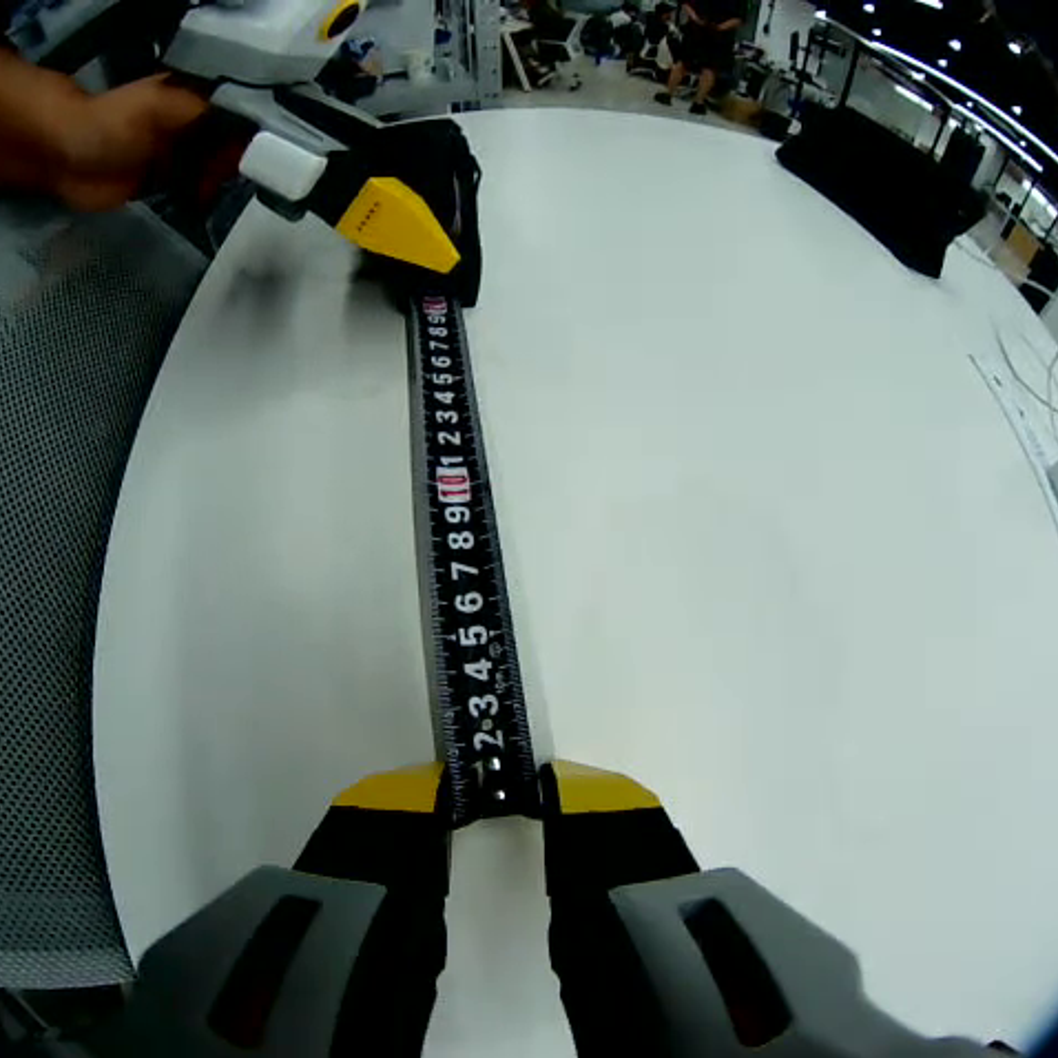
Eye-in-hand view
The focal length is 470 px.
How wide do my fingers need to spread to hold the black tape measure near (476, 685)? 0.9 inches
Estimate depth: the black tape measure near (476, 685). 4.8 inches
